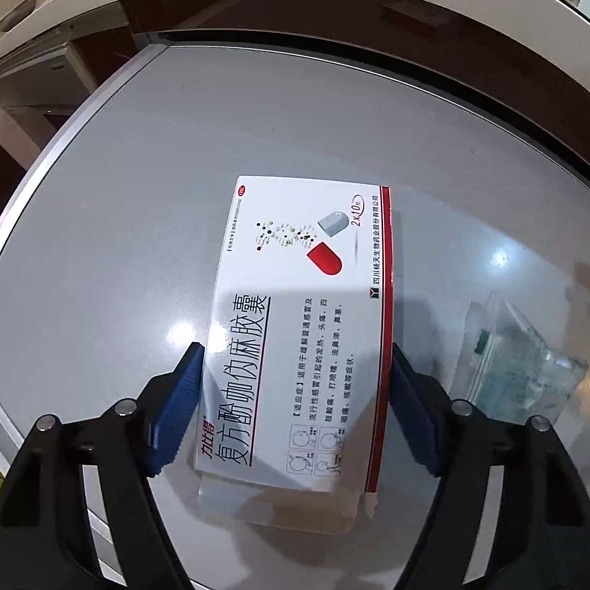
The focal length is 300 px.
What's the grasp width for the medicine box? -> 6 cm
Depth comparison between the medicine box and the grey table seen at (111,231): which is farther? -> the grey table
